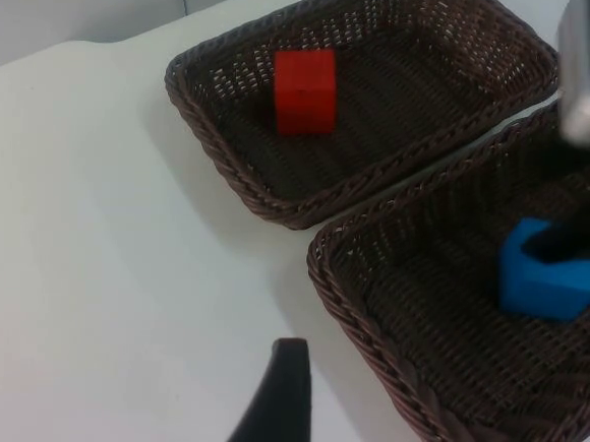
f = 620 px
(1) Cutting the photo along a vertical line between the red cube at pixel (303, 73) and the plain blue cube at pixel (552, 292), which half, left or right, would the red cube at pixel (303, 73) end up in?
Solution: Left.
(2) Sliding the plain blue cube at pixel (552, 292) straight sideways in the image until it meets the red cube at pixel (303, 73), which direction would it travel: right or left?
Solution: Left.
